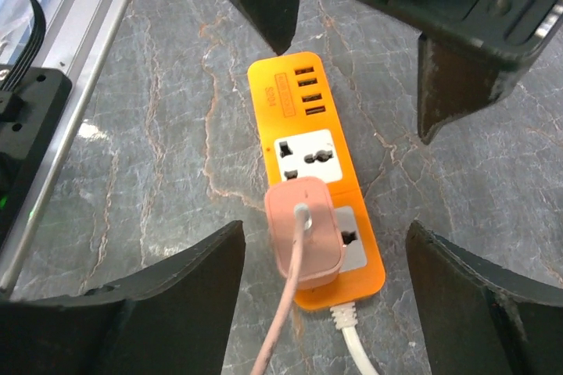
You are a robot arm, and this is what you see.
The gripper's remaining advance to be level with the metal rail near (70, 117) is eleven centimetres.
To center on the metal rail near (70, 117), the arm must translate left.
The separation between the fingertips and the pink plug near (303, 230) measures two centimetres.
